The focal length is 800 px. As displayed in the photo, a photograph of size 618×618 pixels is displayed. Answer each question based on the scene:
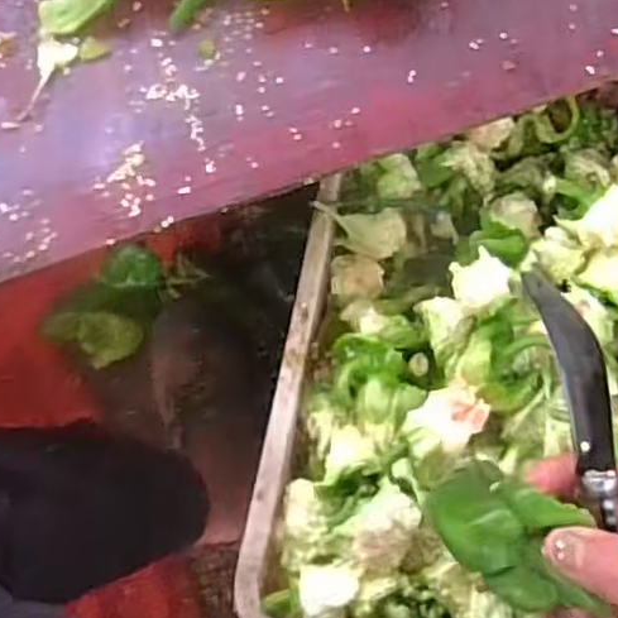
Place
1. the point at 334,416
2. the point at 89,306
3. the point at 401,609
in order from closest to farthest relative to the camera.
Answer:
the point at 401,609 → the point at 334,416 → the point at 89,306

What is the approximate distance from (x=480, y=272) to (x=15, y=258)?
0.326m

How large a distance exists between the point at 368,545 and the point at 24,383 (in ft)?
1.606

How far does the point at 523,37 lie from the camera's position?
611 mm

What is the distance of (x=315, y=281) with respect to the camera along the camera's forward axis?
0.622 meters

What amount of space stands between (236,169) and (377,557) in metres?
0.284

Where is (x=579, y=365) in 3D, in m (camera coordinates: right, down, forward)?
(0.143, 0.030, 0.415)

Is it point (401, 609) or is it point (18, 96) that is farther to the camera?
point (18, 96)

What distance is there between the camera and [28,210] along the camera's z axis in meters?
0.582

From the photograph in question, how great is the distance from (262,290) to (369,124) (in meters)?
0.341

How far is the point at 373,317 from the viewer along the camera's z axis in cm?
62.5

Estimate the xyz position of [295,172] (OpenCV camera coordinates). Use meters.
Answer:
(-0.010, -0.101, 0.583)

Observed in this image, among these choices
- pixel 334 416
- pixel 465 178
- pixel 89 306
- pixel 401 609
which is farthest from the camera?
pixel 89 306

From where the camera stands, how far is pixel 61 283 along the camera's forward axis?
891mm

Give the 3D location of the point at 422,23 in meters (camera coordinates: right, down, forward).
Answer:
(0.092, -0.232, 0.621)

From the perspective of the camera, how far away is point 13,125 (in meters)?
0.608

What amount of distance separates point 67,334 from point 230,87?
402 millimetres

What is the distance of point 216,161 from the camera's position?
0.583 metres

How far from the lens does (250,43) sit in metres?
0.619

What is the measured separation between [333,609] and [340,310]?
223 millimetres

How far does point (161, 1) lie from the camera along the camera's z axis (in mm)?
639

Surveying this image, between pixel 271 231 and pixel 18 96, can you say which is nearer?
pixel 18 96
